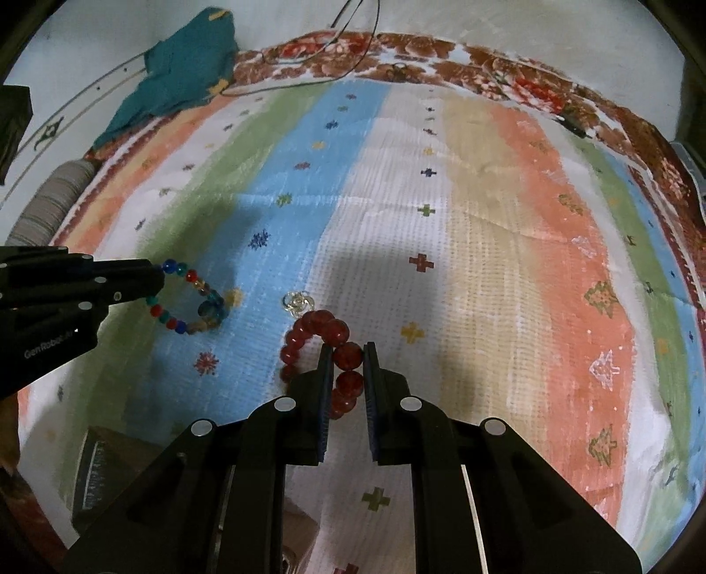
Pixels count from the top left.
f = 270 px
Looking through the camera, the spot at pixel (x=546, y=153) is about 30.7 cm away.
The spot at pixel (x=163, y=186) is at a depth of 29.7 cm.
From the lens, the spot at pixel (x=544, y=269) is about 19.9 cm away.
